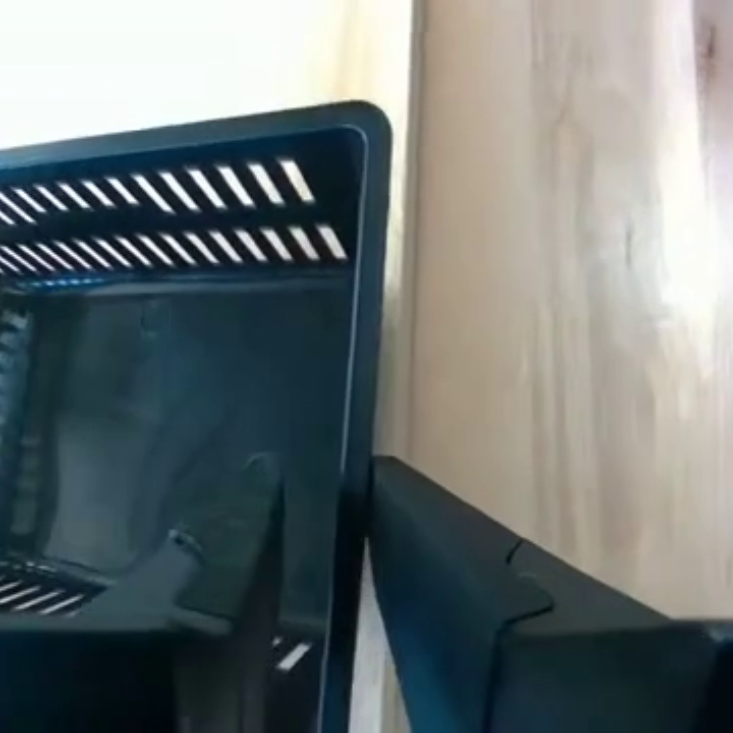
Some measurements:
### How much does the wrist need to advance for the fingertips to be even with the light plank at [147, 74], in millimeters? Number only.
164

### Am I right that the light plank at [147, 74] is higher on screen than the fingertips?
yes

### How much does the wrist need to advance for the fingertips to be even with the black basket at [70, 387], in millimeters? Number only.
98

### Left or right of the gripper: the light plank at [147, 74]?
left

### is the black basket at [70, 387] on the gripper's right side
no

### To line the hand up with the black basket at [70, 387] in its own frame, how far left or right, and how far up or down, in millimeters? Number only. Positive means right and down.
-76, 20

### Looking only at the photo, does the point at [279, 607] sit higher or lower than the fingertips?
lower

